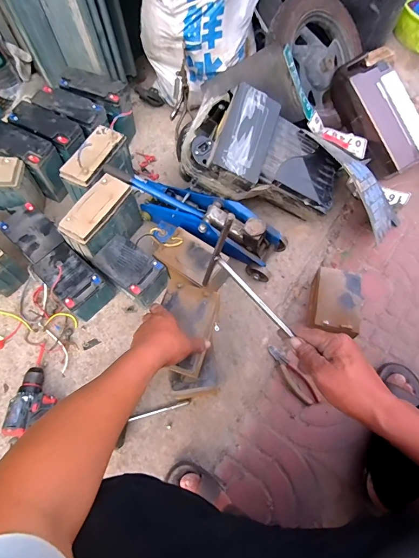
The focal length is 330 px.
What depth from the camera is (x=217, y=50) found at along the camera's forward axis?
0.901 meters

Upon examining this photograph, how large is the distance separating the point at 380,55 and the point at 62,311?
50.22 inches

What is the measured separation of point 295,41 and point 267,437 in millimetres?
1020

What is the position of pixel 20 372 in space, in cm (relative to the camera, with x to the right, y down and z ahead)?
(-43.4, 21.5, 76.1)

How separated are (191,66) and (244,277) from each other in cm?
62.5

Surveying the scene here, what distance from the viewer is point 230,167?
690 mm

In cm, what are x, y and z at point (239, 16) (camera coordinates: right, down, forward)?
(7.8, -68.7, 86.6)

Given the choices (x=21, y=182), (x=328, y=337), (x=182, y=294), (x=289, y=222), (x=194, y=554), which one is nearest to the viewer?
(x=194, y=554)

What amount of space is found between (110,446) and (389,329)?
2.409ft

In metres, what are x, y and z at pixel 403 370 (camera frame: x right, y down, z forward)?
(0.430, 0.203, 0.736)

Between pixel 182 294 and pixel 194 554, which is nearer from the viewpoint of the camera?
pixel 194 554

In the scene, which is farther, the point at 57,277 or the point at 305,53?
the point at 305,53

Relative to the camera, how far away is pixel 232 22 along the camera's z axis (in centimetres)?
86.8

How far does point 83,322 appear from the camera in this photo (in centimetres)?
80.3

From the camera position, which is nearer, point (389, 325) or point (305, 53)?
point (389, 325)

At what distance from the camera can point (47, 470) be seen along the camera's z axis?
25.3 cm

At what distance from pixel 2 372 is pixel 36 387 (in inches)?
4.68

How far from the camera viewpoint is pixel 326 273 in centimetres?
77.5

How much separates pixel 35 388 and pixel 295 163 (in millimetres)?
794

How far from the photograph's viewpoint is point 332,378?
1.275 ft

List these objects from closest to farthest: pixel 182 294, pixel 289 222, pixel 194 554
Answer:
pixel 194 554 → pixel 182 294 → pixel 289 222

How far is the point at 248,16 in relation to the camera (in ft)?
2.935

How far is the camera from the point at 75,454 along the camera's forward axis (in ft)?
0.926
